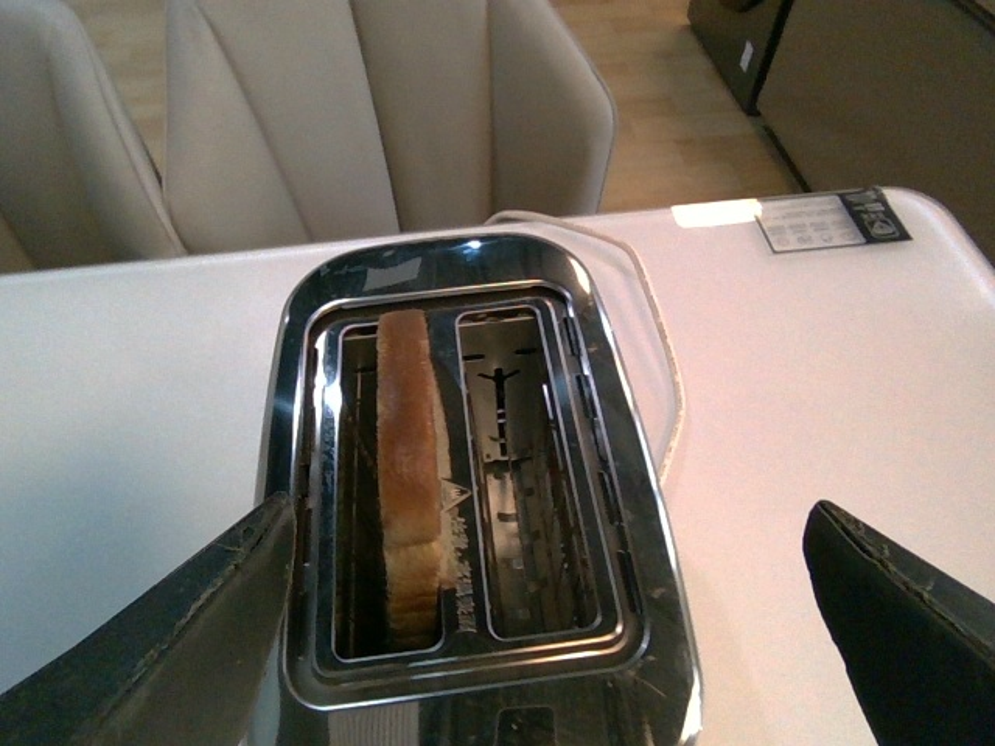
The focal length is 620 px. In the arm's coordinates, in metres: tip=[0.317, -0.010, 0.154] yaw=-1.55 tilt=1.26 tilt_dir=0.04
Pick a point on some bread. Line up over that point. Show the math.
Bread: at (408, 468)
Going straight down, the gripper lands at: (538, 713)
Error right in the picture ≈ -0.040 m
Error up in the picture ≈ 0.061 m
Picture right, in the arm's axes = (cos(yaw), sin(yaw)) = (cos(-1.55), sin(-1.55)) = (0.021, -1.000)
Picture up, in the arm's axes = (-sin(yaw), cos(yaw)) = (1.000, 0.021)
Move = error right · picture right + error up · picture up = -0.040 · (0.021, -1.000) + 0.061 · (1.000, 0.021) = (0.060, 0.041) m
Target = tip + move = (0.317, -0.010) + (0.060, 0.041) = (0.377, 0.031) m
Length of the move = √(0.060² + 0.041²) = 0.073 m
Lined up to begin with (within 0.02 m)? 0.073 ≥ 0.02, so no
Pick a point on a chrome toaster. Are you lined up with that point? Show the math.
Chrome toaster: at (468, 498)
Going straight down, the gripper lands at: (538, 713)
Error right in the picture ≈ -0.024 m
Error up in the picture ≈ 0.072 m
Picture right, in the arm's axes = (cos(yaw), sin(yaw)) = (cos(-1.55), sin(-1.55)) = (0.021, -1.000)
Picture up, in the arm's axes = (-sin(yaw), cos(yaw)) = (1.000, 0.021)
Move = error right · picture right + error up · picture up = -0.024 · (0.021, -1.000) + 0.072 · (1.000, 0.021) = (0.071, 0.026) m
Target = tip + move = (0.317, -0.010) + (0.071, 0.026) = (0.388, 0.016) m
Length of the move = √(0.071² + 0.026²) = 0.076 m
Lined up (within 0.02 m)? 0.076 ≥ 0.02, so no
